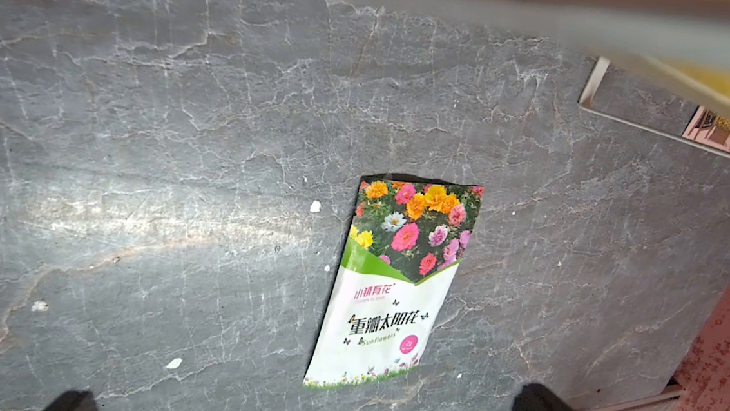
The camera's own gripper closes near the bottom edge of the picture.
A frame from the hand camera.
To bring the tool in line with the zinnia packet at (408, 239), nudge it right.
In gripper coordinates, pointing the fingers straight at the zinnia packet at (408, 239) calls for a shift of 6.8 cm to the right and 7.9 cm down.
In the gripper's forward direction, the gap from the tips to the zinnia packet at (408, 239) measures 16.6 cm.
